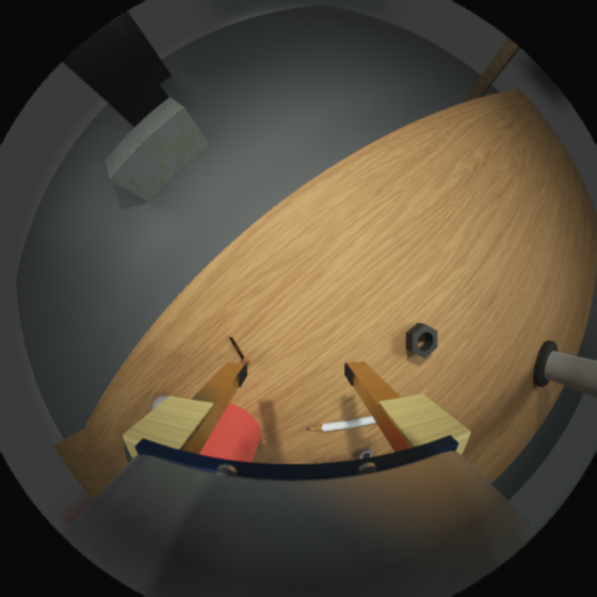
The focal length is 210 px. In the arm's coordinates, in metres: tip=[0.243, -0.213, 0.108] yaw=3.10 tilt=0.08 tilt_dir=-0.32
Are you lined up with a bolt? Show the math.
Bolt: pixel (238, 351)
Where the gripper would land: (300, 347)
Error right in the image ≈ -0.065 m
Error up in the image ≈ -0.005 m
Image right, in the arm's axes = (cos(yaw), sin(yaw)) = (cos(3.10), sin(3.10)) = (-0.999, 0.042)
Image up, in the arm's axes = (-sin(yaw), cos(yaw)) = (-0.042, -0.999)
Move = error right · image right + error up · image up = -0.065 · (-0.999, 0.042) + (-0.005) · (-0.042, -0.999) = (0.065, 0.002) m
Target = tip + move = (0.243, -0.213) + (0.065, 0.002) = (0.308, -0.211) m
Length of the move = √(0.065² + 0.002²) = 0.065 m
Lined up (within 0.02 m)? 0.065 ≥ 0.02, so no
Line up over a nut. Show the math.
Nut: pixel (428, 342)
Where the gripper would land: (300, 347)
Error right in the image ≈ 0.140 m
Error up in the image ≈ 0.001 m
Image right, in the arm's axes = (cos(yaw), sin(yaw)) = (cos(3.10), sin(3.10)) = (-0.999, 0.042)
Image up, in the arm's axes = (-sin(yaw), cos(yaw)) = (-0.042, -0.999)
Move = error right · image right + error up · image up = 0.140 · (-0.999, 0.042) + 0.001 · (-0.042, -0.999) = (-0.140, 0.005) m
Target = tip + move = (0.243, -0.213) + (-0.140, 0.005) = (0.103, -0.208) m
Length of the move = √((-0.140)² + 0.005²) = 0.140 m
Lined up to begin with (within 0.02 m)? 0.140 ≥ 0.02, so no
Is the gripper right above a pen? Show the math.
Pen: pixel (343, 424)
Where the gripper would land: (300, 347)
Error right in the image ≈ 0.048 m
Error up in the image ≈ -0.090 m
Image right, in the arm's axes = (cos(yaw), sin(yaw)) = (cos(3.10), sin(3.10)) = (-0.999, 0.042)
Image up, in the arm's axes = (-sin(yaw), cos(yaw)) = (-0.042, -0.999)
Move = error right · image right + error up · image up = 0.048 · (-0.999, 0.042) + (-0.090) · (-0.042, -0.999) = (-0.044, 0.092) m
Target = tip + move = (0.243, -0.213) + (-0.044, 0.092) = (0.199, -0.121) m
Length of the move = √((-0.044)² + 0.092²) = 0.102 m
Lined up (within 0.02 m)? 0.102 ≥ 0.02, so no
